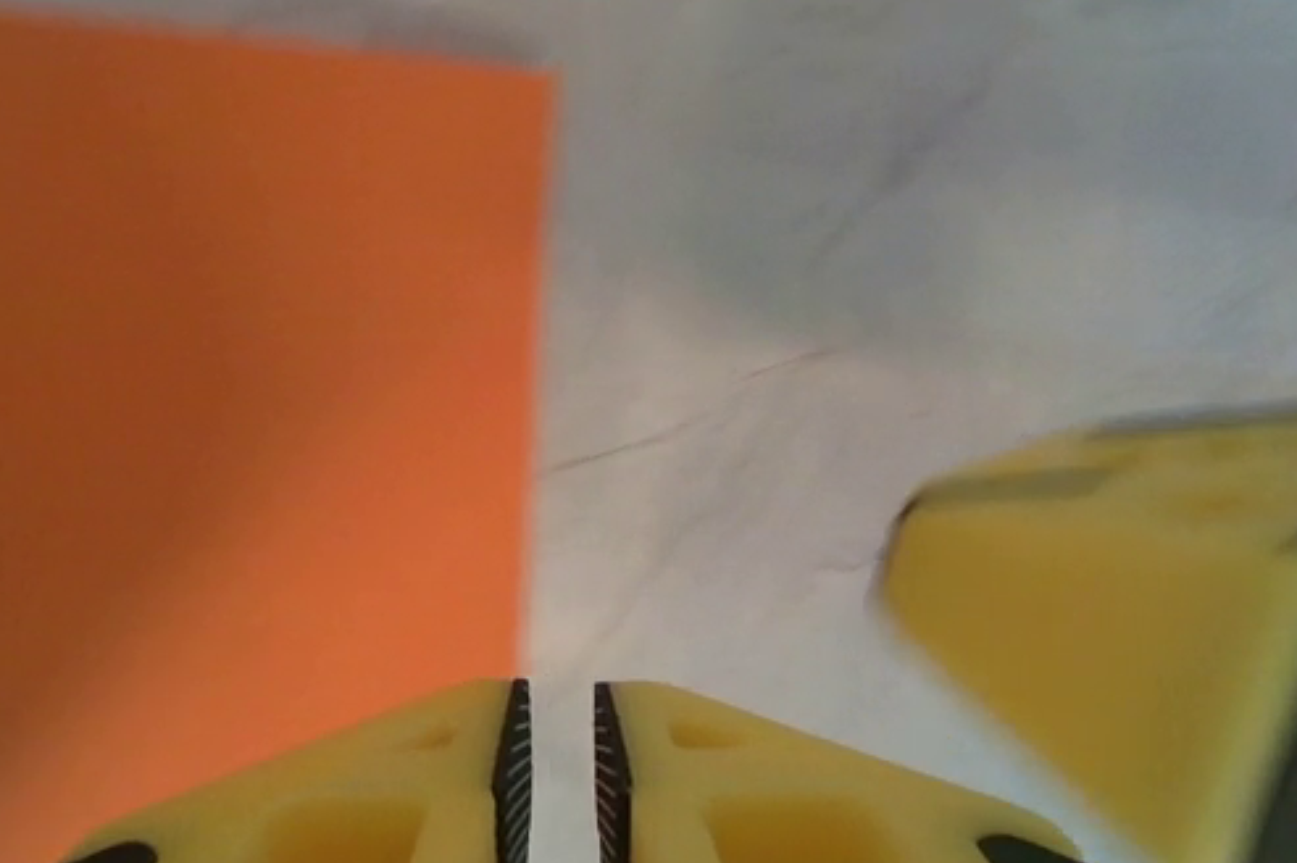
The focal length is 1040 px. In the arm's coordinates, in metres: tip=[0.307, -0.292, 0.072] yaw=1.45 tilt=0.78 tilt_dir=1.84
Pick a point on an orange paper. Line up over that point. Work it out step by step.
Orange paper: at (132, 332)
Where the gripper would land: (280, 566)
Gap right in the image ≈ -0.016 m
Gap up in the image ≈ 0.032 m
Image right, in the arm's axes = (cos(yaw), sin(yaw)) = (cos(1.45), sin(1.45)) = (0.121, 0.993)
Image up, in the arm's axes = (-sin(yaw), cos(yaw)) = (-0.993, 0.121)
Move = gap right × image right + gap up × image up = -0.016 × (0.121, 0.993) + 0.032 × (-0.993, 0.121) = (-0.034, -0.012) m
New position = tip + move = (0.307, -0.292) + (-0.034, -0.012) = (0.273, -0.304) m
Distance to move = √((-0.034)² + (-0.012)²) = 0.036 m
Already lined up (within 0.02 m)? 0.036 ≥ 0.02, so no
